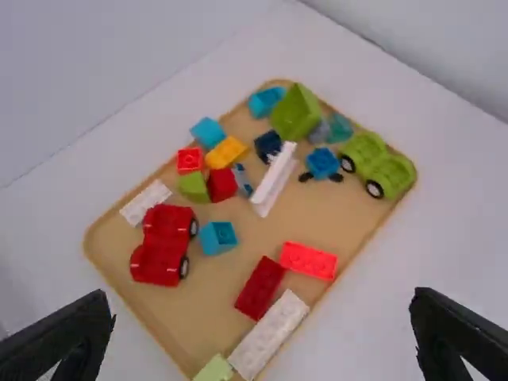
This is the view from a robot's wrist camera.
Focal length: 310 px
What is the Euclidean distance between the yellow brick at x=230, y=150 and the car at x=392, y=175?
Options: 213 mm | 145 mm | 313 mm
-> 213 mm
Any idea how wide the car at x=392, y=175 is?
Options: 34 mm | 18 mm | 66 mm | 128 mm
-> 66 mm
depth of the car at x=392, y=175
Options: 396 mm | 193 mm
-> 396 mm
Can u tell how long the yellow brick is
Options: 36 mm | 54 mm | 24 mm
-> 54 mm
